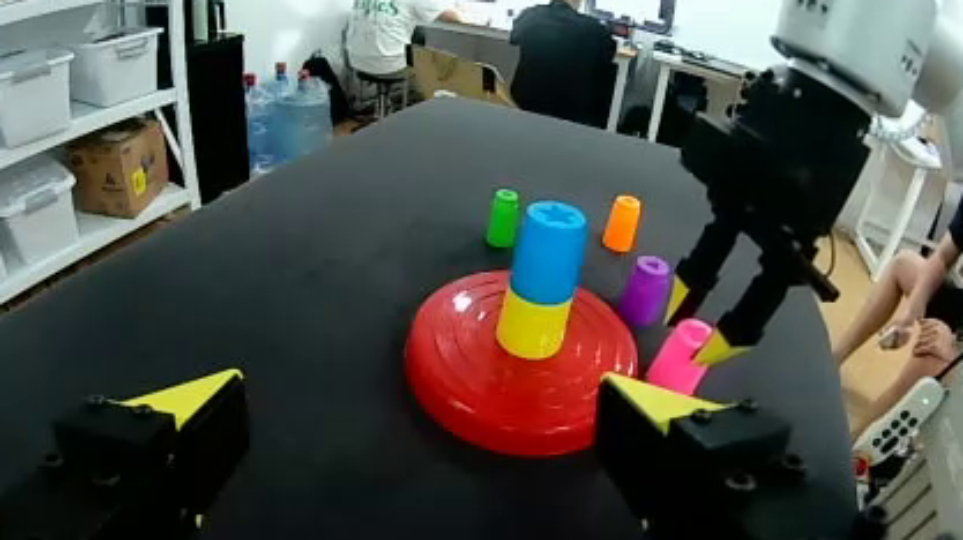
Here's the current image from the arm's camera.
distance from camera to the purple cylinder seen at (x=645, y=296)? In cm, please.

Depth: 37.2 centimeters.

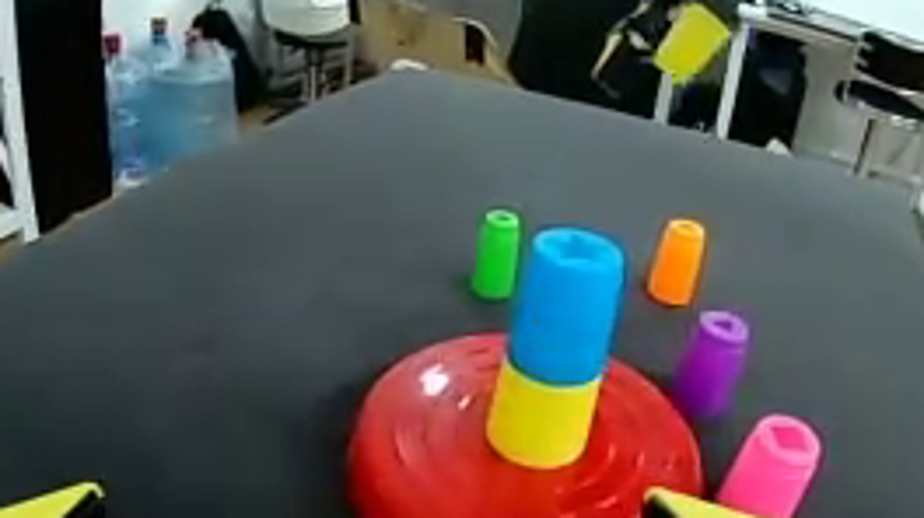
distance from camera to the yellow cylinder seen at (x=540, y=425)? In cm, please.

Depth: 30.6 centimeters.

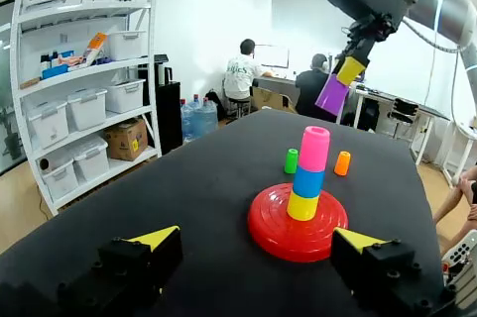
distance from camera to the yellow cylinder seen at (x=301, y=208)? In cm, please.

Depth: 30.7 centimeters.

